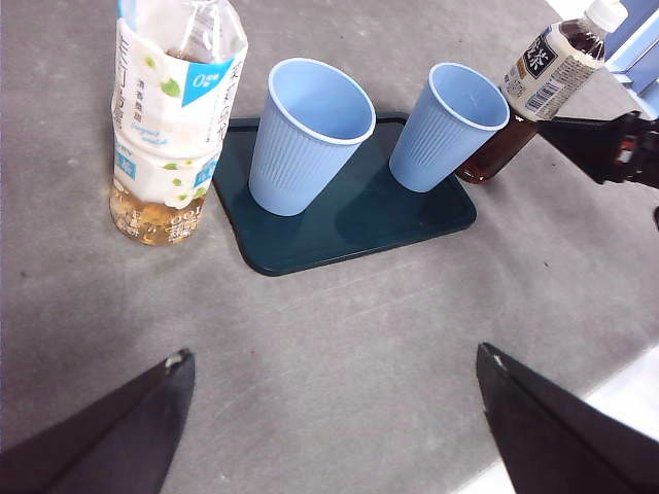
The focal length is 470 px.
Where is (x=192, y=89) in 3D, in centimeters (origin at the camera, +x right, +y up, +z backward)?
(-7.1, 7.8, -23.0)

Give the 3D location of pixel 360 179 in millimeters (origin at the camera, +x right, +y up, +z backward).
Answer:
(24, 68, -465)

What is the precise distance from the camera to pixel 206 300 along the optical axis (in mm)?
340

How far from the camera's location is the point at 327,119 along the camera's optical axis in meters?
0.382

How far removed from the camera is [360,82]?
1.830 feet

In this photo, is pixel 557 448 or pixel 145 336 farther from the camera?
pixel 145 336

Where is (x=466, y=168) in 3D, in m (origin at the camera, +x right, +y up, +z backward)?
(0.147, 0.090, -0.531)

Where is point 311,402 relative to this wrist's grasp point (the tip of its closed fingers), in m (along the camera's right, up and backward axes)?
(-0.019, -0.080, -0.208)

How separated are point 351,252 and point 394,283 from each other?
4.9 cm

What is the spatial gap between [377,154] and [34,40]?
0.326 meters

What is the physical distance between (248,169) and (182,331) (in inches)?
6.28

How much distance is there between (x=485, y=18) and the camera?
79.9 cm

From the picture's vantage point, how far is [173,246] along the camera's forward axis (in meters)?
0.352

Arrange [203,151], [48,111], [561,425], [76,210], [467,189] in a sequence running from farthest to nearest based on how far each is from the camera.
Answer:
[467,189]
[48,111]
[76,210]
[203,151]
[561,425]

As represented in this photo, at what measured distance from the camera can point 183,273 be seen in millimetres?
344

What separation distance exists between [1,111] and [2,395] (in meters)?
0.217

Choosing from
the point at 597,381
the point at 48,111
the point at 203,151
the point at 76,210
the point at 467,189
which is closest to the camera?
the point at 203,151

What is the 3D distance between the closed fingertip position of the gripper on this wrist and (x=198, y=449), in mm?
209

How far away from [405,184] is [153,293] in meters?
0.271

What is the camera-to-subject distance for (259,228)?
38.4 centimetres

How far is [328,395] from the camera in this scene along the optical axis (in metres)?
0.339

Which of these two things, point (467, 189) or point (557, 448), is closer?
point (557, 448)

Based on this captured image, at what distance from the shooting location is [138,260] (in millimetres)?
335

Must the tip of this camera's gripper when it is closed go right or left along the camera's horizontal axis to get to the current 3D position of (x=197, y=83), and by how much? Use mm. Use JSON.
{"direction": "left", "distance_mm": 69}

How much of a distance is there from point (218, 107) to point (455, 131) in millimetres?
228

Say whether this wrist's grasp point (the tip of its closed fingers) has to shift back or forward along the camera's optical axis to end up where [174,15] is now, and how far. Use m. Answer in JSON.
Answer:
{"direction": "forward", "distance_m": 0.098}

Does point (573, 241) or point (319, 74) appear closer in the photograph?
point (319, 74)
